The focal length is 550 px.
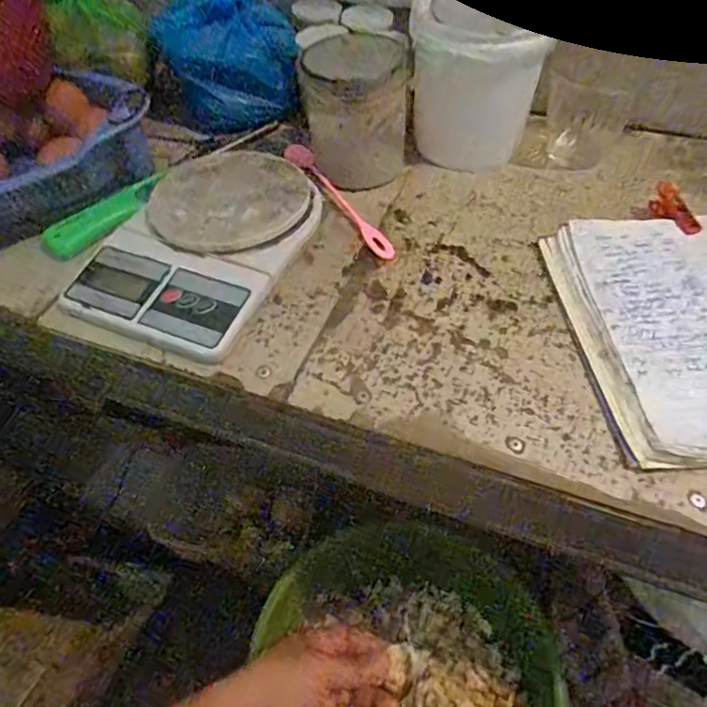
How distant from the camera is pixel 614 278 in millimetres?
414

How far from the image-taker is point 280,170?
0.485 metres

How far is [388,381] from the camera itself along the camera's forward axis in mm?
375

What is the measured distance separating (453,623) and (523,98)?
0.551 meters

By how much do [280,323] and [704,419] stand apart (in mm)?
288

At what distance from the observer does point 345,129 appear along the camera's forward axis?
18.58 inches

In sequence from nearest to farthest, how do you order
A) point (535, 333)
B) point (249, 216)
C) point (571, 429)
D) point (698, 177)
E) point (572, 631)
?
1. point (571, 429)
2. point (535, 333)
3. point (249, 216)
4. point (698, 177)
5. point (572, 631)

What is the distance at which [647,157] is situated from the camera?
0.536m

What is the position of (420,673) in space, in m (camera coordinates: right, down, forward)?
(0.071, 0.338, 0.576)

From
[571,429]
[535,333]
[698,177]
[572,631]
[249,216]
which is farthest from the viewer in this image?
[572,631]

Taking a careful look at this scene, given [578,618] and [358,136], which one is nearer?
[358,136]

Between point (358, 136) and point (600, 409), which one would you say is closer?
point (600, 409)

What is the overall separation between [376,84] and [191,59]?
0.789 feet

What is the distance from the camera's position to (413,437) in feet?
1.146

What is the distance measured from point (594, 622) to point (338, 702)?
1.048 feet

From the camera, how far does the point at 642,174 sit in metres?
0.512

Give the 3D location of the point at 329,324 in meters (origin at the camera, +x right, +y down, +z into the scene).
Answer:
(-0.018, -0.022, 0.411)

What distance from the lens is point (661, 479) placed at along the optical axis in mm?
321

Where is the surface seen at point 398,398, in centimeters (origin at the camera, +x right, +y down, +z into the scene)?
(3.1, 3.1, 36.7)

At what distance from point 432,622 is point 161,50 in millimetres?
690

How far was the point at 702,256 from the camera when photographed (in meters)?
0.421

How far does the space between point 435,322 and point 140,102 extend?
13.21 inches

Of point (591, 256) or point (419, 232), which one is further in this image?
point (419, 232)
